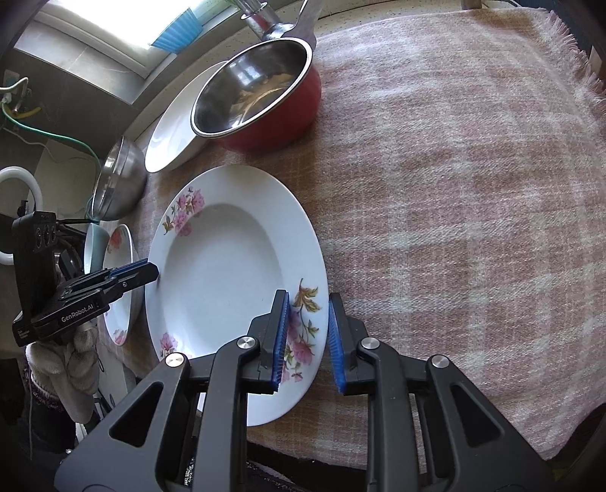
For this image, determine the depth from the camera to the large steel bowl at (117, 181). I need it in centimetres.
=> 24.2 cm.
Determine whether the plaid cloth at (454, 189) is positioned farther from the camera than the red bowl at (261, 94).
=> Nope.
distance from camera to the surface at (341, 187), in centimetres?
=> 15.4 cm.
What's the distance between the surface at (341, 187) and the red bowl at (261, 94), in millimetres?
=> 121 mm.
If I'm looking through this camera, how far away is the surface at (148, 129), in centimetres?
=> 47.5 cm.
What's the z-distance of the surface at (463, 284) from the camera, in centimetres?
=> 11.0 cm.
